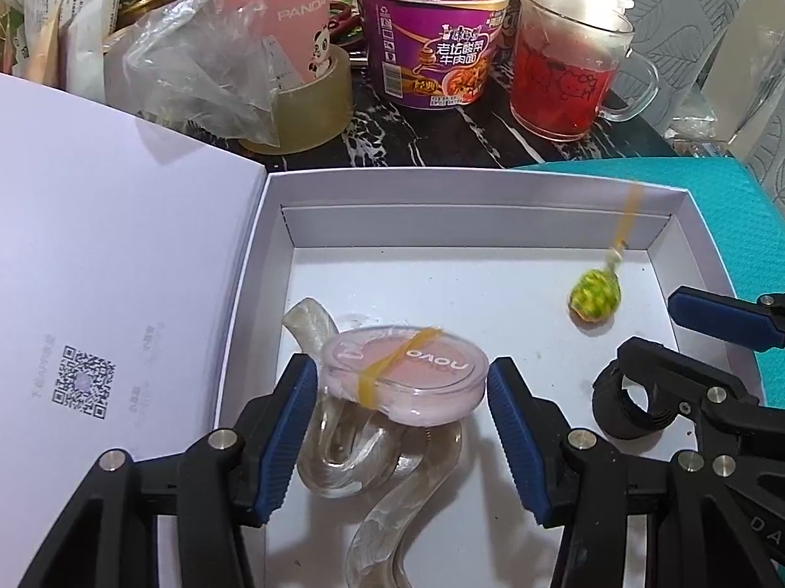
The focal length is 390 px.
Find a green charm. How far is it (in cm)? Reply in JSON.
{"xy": [596, 297], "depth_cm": 17.2}
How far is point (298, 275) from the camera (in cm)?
19.9
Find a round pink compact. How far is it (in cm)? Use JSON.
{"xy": [433, 377], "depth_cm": 10.9}
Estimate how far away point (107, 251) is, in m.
0.11
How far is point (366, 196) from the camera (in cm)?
17.9
